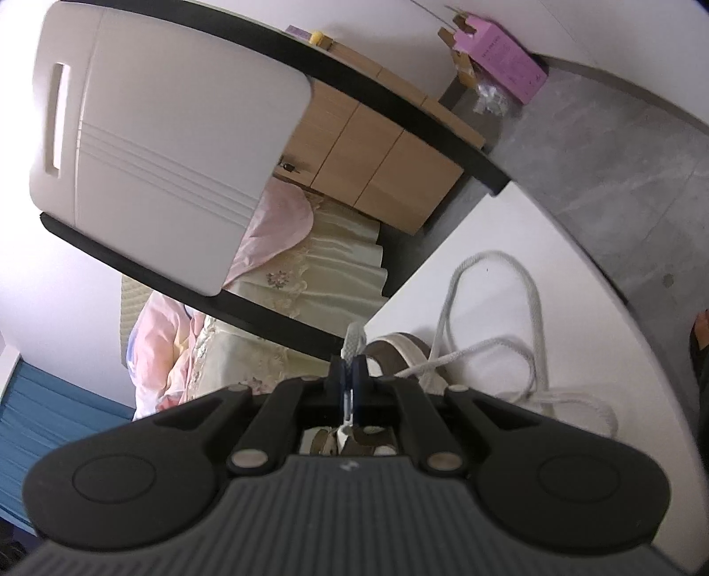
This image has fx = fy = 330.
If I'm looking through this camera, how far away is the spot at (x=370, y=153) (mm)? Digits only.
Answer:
878
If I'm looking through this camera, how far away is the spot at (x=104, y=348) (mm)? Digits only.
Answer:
2007
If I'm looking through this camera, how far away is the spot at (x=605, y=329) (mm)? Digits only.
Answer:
148
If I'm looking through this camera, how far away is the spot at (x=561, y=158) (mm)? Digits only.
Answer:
655
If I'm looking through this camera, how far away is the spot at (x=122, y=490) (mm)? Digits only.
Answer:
41
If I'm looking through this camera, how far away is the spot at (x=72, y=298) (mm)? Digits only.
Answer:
1658
